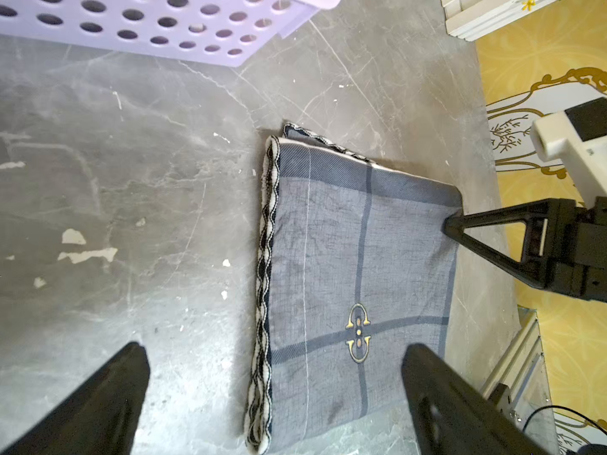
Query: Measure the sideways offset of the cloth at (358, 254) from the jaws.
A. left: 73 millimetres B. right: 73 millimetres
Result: B
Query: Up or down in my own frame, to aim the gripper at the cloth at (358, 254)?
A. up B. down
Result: B
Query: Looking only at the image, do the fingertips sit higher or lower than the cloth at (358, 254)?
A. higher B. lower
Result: B
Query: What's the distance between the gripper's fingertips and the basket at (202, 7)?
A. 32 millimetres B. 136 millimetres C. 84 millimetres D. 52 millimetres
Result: B
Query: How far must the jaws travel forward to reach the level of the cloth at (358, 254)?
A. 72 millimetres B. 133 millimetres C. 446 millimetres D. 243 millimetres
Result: B
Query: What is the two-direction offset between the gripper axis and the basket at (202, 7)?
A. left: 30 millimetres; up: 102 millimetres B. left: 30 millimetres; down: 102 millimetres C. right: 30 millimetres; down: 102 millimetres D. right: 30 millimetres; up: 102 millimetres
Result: A
